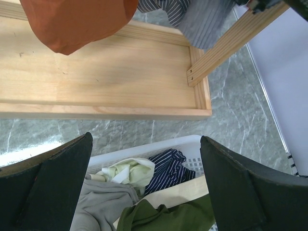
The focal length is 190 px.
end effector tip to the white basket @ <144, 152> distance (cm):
19
